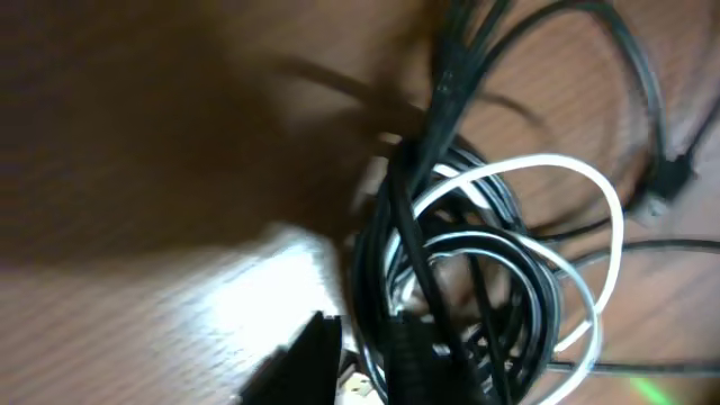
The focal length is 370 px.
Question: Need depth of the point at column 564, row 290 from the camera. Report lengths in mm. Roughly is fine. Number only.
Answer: 168

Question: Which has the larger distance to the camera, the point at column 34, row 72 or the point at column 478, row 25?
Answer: point at column 478, row 25

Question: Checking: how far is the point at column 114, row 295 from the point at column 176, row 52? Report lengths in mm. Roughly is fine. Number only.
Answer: 71

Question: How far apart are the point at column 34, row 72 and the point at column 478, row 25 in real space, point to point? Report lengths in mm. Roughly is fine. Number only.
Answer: 125

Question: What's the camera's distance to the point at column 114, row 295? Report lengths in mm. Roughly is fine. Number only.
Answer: 106

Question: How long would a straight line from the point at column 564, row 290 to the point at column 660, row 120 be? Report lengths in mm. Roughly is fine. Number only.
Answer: 86

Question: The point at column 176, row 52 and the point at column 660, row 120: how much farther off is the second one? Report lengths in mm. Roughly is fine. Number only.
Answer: 64

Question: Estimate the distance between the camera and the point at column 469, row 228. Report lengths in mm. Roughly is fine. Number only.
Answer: 125

